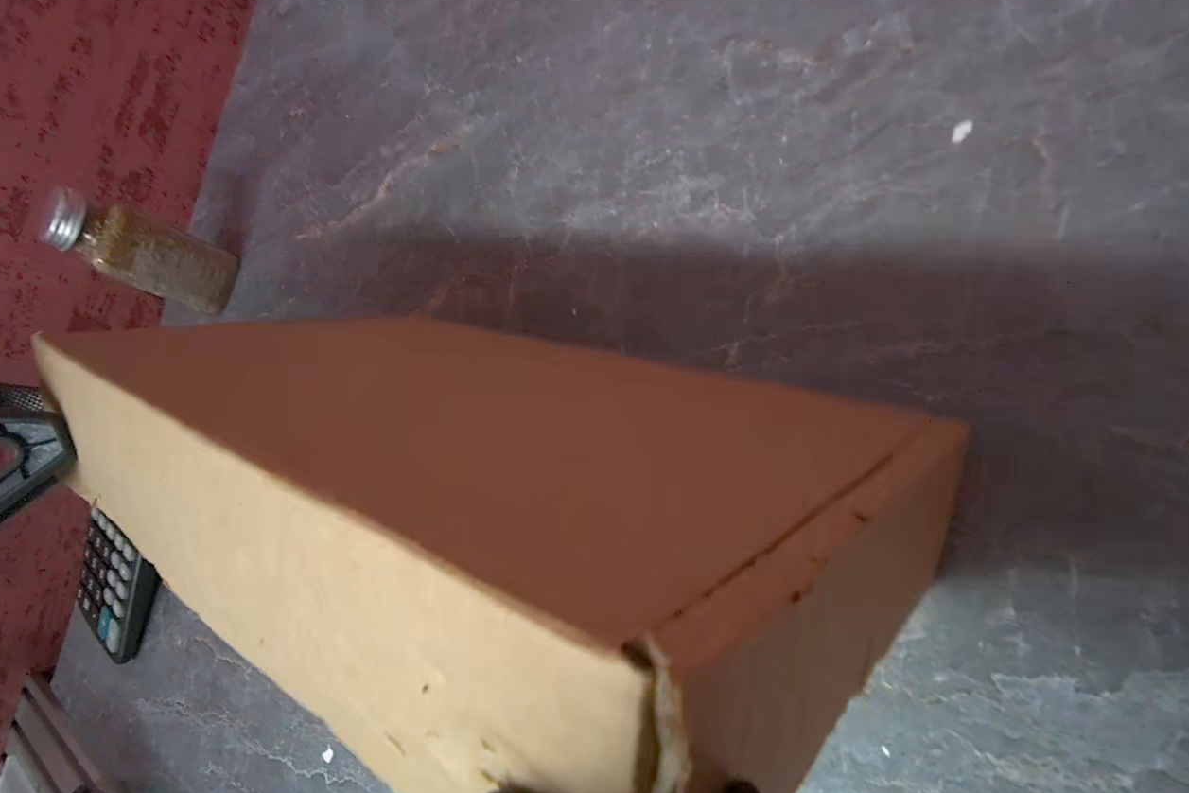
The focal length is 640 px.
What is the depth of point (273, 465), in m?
0.12
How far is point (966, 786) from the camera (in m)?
0.19
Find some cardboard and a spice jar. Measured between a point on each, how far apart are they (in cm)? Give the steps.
Cardboard: pixel (522, 622), depth: about 8.2 cm
Spice jar: pixel (138, 251), depth: about 47.4 cm
Gap in the image plane: about 37.8 cm
Depth gap = 47.4 - 8.2 = 39.2 cm
Distance = sqrt(gap in the image plane^2 + depth gap^2) = sqrt(37.8^2 + 39.2^2) = 54.5 cm
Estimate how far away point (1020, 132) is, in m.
0.22
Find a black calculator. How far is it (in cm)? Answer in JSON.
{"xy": [119, 582], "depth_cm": 49.1}
